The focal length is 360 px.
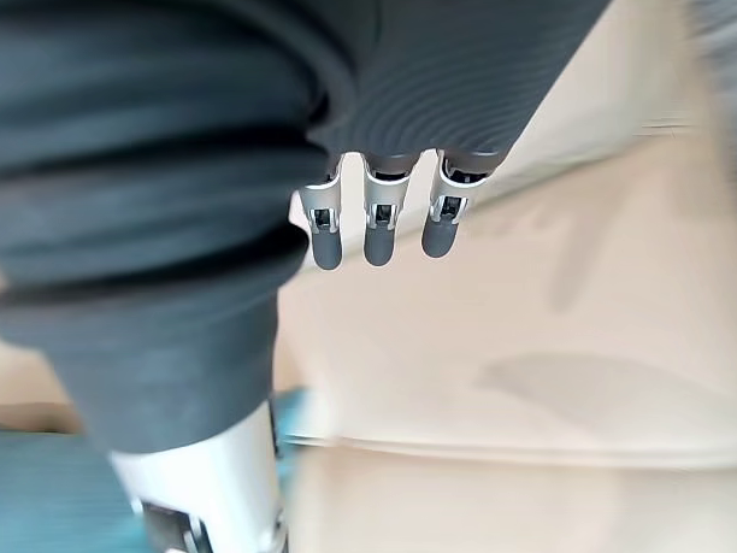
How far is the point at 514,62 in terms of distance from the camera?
6.5 cm

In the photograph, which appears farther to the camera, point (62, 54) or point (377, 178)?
point (377, 178)

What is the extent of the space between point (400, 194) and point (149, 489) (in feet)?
0.41

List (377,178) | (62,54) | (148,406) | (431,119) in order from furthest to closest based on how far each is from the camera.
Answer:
(377,178), (431,119), (148,406), (62,54)

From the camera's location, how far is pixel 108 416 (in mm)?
58

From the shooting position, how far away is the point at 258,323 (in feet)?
0.21

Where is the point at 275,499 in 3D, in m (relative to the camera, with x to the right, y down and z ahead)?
(-0.020, 0.049, 0.078)

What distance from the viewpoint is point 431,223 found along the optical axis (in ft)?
0.54

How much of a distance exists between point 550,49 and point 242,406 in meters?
0.08

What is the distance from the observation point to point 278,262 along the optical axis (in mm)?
61

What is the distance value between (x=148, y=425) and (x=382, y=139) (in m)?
0.07

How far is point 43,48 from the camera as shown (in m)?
0.03

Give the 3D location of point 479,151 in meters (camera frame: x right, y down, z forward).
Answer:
(0.028, -0.032, 0.095)

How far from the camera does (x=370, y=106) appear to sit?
71 mm

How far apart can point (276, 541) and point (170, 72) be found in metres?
0.09

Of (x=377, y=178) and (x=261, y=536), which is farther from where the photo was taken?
(x=377, y=178)

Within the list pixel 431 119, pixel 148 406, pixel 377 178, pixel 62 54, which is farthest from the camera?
pixel 377 178

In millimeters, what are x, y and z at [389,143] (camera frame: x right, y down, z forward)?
(5, -31, 85)

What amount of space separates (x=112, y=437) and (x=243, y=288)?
3.6cm

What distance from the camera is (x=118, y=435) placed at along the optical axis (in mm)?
60

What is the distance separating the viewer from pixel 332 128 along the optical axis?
0.234 feet

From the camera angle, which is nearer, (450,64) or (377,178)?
(450,64)

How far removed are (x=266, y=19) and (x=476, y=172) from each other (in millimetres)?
88
